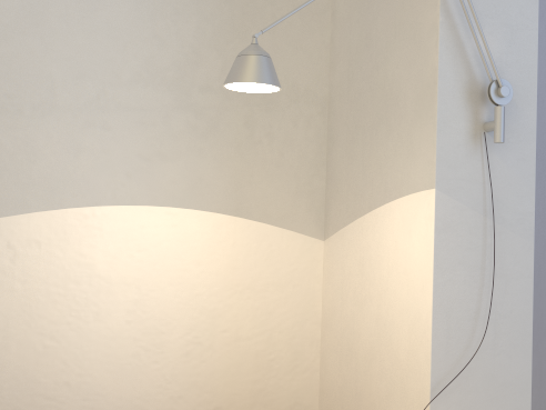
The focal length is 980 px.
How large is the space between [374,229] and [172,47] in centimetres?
91

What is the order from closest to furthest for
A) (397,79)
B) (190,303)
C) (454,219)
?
(454,219)
(397,79)
(190,303)

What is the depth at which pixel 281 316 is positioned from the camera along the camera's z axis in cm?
342

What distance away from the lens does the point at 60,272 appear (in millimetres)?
3121

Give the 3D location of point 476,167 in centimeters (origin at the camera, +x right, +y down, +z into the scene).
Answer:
(60, -11, 291)

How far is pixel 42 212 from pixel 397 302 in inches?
45.2

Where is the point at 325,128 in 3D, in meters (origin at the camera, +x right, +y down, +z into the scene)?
(0.19, -0.27, 3.52)

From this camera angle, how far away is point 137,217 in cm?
323

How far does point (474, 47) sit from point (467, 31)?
0.05 meters

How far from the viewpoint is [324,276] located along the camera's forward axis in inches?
137

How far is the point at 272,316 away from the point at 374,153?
0.67 m

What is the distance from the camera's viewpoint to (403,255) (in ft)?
9.82

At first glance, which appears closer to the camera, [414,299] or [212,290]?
[414,299]

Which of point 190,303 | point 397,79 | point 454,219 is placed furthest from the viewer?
point 190,303

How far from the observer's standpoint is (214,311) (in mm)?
3323

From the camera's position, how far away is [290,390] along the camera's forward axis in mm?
3420

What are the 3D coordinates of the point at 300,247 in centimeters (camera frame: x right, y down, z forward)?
(9, 15, 346)

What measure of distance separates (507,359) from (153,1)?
1.61 meters

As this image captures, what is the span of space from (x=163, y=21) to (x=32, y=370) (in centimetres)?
122

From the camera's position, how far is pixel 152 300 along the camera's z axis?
3237 millimetres

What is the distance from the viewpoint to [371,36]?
326 cm

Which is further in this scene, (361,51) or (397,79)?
(361,51)

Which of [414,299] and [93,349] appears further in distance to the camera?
[93,349]
